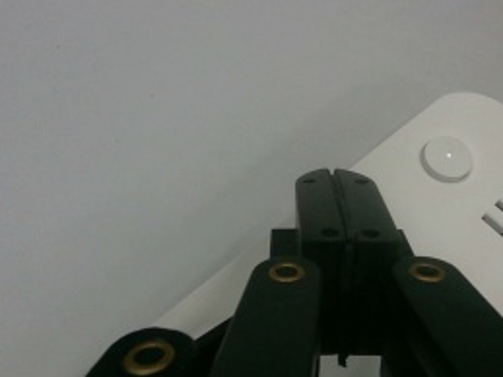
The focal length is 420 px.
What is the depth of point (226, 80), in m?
0.173
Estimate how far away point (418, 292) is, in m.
0.070
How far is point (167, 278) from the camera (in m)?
0.136
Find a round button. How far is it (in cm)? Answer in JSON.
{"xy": [443, 156], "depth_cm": 12.2}
